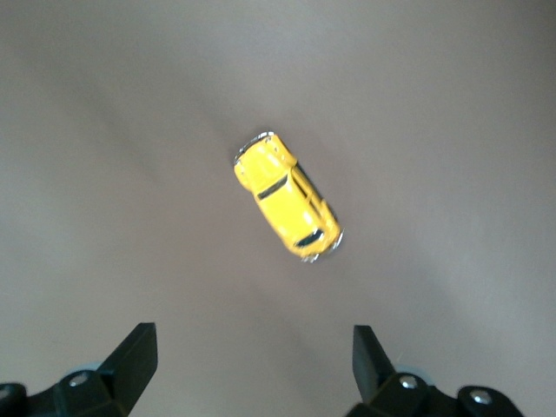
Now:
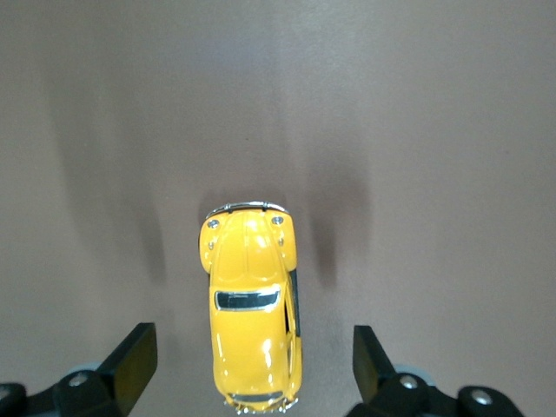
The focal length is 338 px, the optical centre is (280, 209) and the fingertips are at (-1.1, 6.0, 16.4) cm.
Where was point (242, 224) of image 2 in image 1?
[253, 154]
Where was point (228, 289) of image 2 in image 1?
[262, 190]
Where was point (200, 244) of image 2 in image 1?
[237, 176]
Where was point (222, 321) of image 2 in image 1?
[265, 204]
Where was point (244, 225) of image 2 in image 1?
[254, 154]
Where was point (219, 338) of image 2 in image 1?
[268, 213]
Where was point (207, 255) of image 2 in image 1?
[243, 179]
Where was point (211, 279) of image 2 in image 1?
[252, 190]
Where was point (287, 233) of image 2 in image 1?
[277, 143]
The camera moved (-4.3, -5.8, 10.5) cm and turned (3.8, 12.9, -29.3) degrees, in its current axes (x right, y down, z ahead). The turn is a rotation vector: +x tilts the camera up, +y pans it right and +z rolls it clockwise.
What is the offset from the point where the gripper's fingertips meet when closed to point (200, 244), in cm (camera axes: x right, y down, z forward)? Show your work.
Same point in image 1: (237, 176)
Lens distortion: small
With the camera's turn undone = (237, 176) rotated by (-3.8, -12.9, 29.3) degrees = (177, 159)
Shift in y = 159 - 244 = -85 px
Pixels from centre = 159 - 209 = -50 px
Depth = (focal length * move down - pixels from centre * move ahead) / shift = (338 * (-5.8) - (-50) * 10.5) / (-85) = (-1960.4 - (-525)) / (-85) = -1435.4 / (-85) = 16.9 cm
Right of the camera = (x - centre x) * depth / focal length = (200 - 280) * 16.9 / 338 = -4.0 cm
Down from the camera = (y - centre y) * depth / focal length = (244 - 209) * 16.9 / 338 = 1.8 cm
Offset = (right, down, depth) - fingertips = (-4.0, 1.8, 16.9) - (-1.1, 6.0, 16.4) = (-2.9, -4.2, 0.5) cm
If I closed now, would that point be between the fingertips? no
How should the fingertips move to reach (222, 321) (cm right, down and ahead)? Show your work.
Same point in image 1: (265, 204)
Lens distortion: small
With the camera's turn undone = (265, 204) rotated by (-3.8, -12.9, 29.3) degrees = (189, 199)
Shift in y = 199 - 321 = -122 px
Pixels from centre = 199 - 209 = -10 px
Depth = (focal length * move down - pixels from centre * move ahead) / shift = (338 * (-5.8) - (-10) * 10.5) / (-122) = (-1960.4 - (-105)) / (-122) = -1855.4 / (-122) = 15.2 cm
Right of the camera = (x - centre x) * depth / focal length = (222 - 280) * 15.2 / 338 = -2.6 cm
Down from the camera = (y - centre y) * depth / focal length = (321 - 209) * 15.2 / 338 = 5.0 cm
Offset = (right, down, depth) - fingertips = (-2.6, 5.0, 15.2) - (-1.1, 6.0, 16.4) = (-1.5, -1.0, -1.2) cm
If I closed now, would that point be between the fingertips? maybe
